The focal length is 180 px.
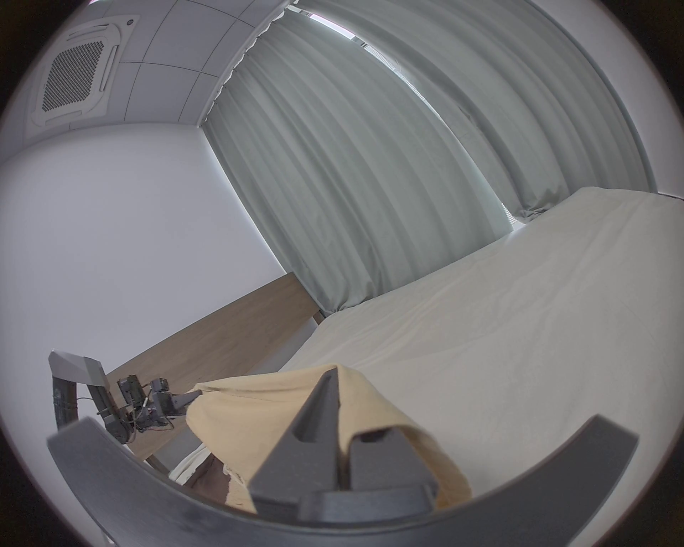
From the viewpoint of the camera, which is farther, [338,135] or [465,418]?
[338,135]

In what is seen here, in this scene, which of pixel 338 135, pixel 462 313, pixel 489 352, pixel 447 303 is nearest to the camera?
pixel 489 352

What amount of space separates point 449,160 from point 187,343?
65.27 inches

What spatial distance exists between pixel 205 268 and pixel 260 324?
52.3 centimetres

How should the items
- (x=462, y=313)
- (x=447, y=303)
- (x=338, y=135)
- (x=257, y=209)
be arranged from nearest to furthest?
(x=462, y=313) → (x=447, y=303) → (x=338, y=135) → (x=257, y=209)

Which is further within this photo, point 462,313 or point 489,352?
point 462,313

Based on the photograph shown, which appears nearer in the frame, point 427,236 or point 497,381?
point 497,381

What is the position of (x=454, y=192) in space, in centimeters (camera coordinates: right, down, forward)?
(60.8, -43.7, 84.4)

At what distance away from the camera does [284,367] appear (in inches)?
36.63

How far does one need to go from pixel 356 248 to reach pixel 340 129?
76.6 centimetres

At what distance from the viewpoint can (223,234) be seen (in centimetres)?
125.4

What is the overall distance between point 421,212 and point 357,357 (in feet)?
2.707

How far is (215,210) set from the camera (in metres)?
1.273

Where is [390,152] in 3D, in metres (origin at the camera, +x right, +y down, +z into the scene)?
(0.277, -0.681, 0.899)

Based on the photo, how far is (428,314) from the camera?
0.634 m

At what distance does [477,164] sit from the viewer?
73.2cm

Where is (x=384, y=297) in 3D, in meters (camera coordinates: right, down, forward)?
(0.276, 0.143, 1.141)

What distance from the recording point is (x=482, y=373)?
0.938 feet

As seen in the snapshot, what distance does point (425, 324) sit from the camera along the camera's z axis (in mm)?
591

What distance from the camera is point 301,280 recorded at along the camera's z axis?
1471 mm

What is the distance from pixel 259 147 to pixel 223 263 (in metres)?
0.950

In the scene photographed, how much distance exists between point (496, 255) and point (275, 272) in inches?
57.22

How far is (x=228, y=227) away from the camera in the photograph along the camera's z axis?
4.306 ft
